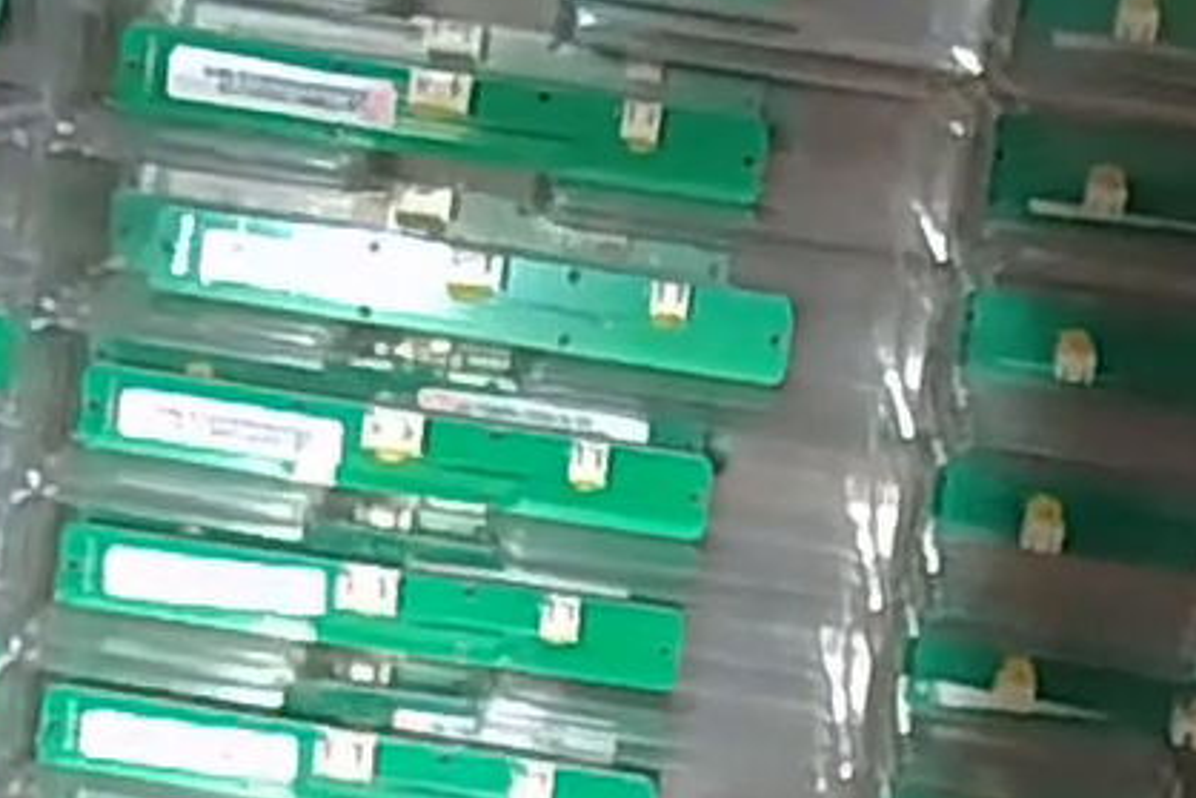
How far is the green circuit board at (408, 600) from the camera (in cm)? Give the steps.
Opposite edges: (59, 563), (679, 649)
Real span ≈ 14.0 cm
Span in pixels = sqrt((679 - 59)^2 + (649 - 563)^2) = 626 px
Focal length ≈ 1850 px
Distance = focal length * real span / span in pixels = 1850 * 14.0 / 626 = 41.4 cm
